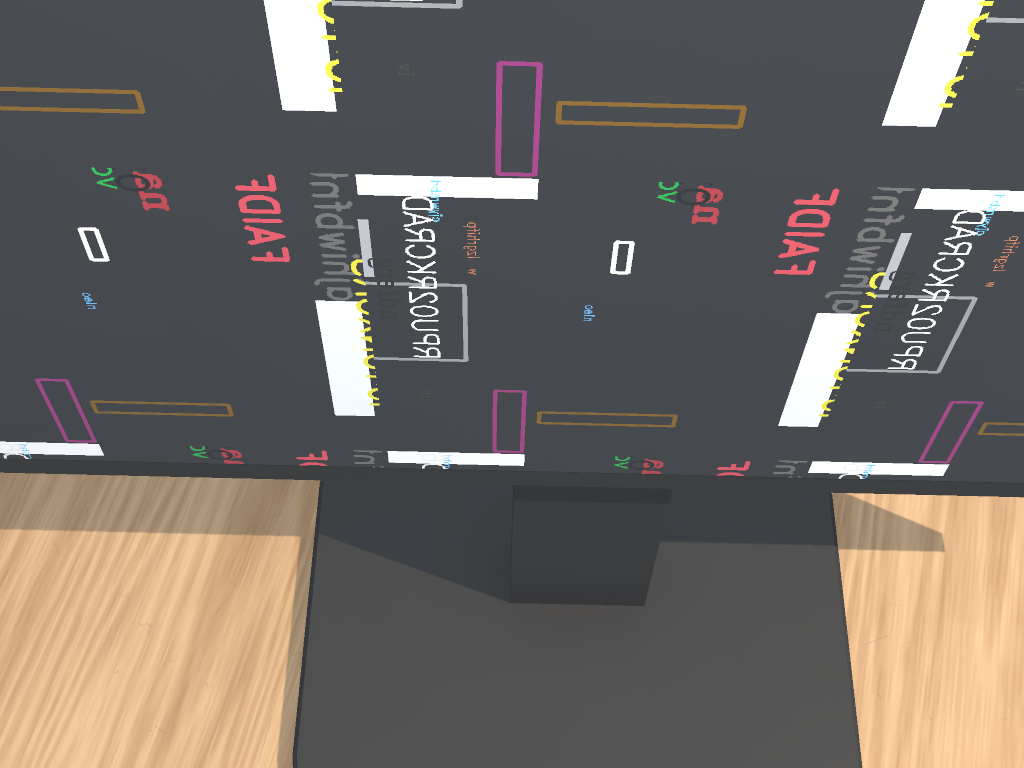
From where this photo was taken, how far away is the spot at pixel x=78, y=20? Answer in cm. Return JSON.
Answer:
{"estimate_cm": 30.5}
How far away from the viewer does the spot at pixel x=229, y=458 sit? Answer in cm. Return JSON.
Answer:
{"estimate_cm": 46.8}
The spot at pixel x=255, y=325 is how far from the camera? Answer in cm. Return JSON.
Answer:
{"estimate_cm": 40.2}
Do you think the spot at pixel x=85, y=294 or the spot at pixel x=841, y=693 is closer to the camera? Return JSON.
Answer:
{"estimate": "spot at pixel x=85, y=294"}
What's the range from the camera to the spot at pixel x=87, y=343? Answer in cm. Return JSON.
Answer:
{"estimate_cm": 41.1}
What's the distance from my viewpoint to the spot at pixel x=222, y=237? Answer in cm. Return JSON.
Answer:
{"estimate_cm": 36.8}
